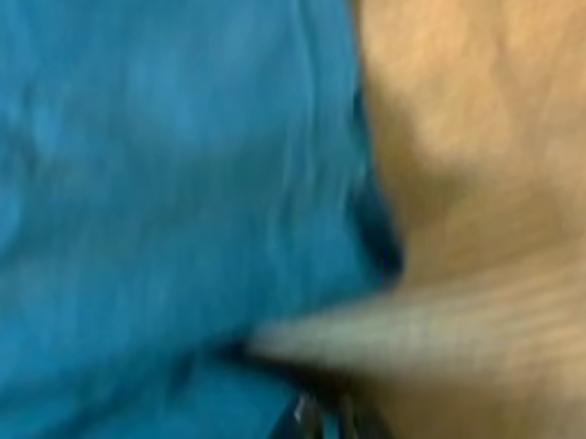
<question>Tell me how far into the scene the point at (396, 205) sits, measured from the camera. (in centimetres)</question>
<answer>16.4</answer>
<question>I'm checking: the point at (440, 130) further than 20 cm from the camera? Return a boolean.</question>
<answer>False</answer>
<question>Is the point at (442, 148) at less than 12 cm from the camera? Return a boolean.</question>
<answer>False</answer>
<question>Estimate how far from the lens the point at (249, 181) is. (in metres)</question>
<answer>0.183</answer>
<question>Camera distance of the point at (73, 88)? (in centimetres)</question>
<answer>21.7</answer>
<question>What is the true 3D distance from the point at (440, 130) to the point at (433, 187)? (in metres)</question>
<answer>0.013</answer>
